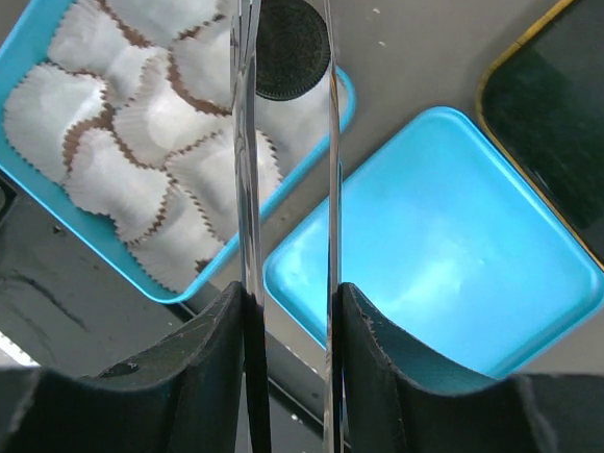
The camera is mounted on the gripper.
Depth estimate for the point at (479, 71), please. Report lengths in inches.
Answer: 10.8
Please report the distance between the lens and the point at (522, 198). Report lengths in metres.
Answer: 0.282
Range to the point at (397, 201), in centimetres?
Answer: 29.1
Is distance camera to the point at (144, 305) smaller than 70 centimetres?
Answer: yes
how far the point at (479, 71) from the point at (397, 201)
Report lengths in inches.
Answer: 4.0
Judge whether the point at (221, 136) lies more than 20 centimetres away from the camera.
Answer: yes
